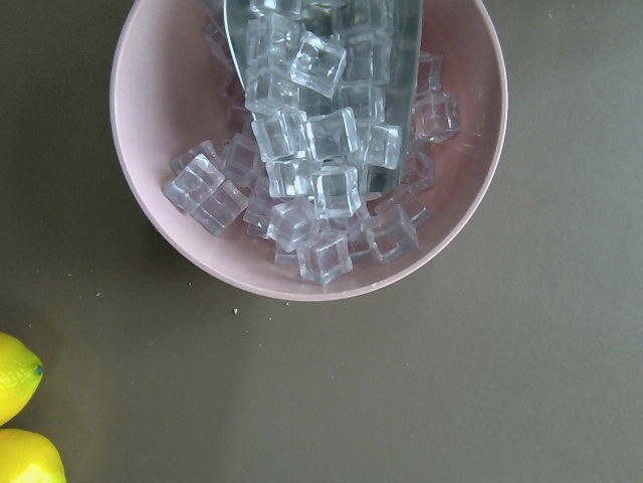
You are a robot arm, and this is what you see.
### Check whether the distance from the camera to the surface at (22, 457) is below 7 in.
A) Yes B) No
B

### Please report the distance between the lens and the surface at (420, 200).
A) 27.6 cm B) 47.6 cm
A

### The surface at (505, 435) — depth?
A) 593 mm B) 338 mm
B

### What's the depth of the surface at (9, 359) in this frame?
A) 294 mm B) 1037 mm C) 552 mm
A

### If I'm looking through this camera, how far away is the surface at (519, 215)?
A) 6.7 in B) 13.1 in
B

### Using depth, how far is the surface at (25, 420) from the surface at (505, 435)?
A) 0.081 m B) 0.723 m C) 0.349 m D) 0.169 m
C

